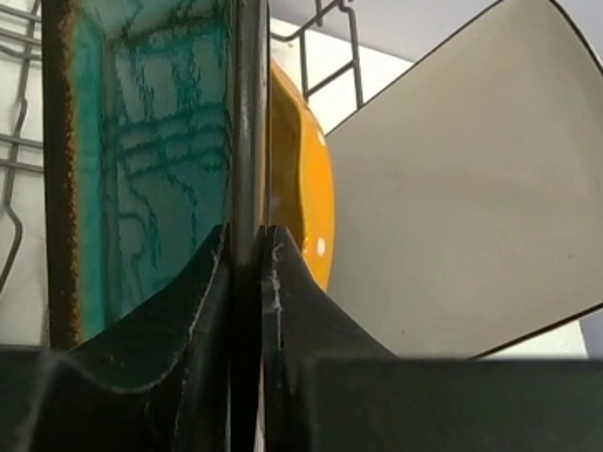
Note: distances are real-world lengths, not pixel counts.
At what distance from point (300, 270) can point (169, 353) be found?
0.039 m

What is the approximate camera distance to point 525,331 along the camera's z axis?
27.4 centimetres

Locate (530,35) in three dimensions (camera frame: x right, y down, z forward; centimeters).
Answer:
(10.7, -8.8, 29.8)

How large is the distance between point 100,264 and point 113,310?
22 mm

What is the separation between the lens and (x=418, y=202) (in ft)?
1.087

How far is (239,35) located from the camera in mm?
120

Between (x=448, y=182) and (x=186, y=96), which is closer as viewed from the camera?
(x=186, y=96)

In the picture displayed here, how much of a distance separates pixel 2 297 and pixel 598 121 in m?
0.302

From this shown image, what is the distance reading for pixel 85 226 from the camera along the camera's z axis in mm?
267

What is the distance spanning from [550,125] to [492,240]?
2.25 inches

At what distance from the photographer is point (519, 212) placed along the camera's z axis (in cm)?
28.9

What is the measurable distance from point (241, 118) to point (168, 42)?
0.241 ft

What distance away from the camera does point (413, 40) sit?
0.591m

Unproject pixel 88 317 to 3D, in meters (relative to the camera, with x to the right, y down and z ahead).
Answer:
(-0.087, 0.037, 0.267)

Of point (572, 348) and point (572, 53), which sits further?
point (572, 348)

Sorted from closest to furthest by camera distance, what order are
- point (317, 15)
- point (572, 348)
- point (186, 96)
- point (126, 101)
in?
point (186, 96)
point (126, 101)
point (317, 15)
point (572, 348)

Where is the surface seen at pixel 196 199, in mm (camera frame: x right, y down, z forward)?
(-28, -7, 171)

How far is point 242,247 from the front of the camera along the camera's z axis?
0.393ft

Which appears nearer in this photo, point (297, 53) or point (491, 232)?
point (491, 232)

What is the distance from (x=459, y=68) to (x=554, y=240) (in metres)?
0.103

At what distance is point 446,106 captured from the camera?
0.329 metres

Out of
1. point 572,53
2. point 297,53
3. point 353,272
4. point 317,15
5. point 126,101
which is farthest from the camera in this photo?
point 297,53

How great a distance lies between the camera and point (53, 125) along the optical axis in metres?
0.282
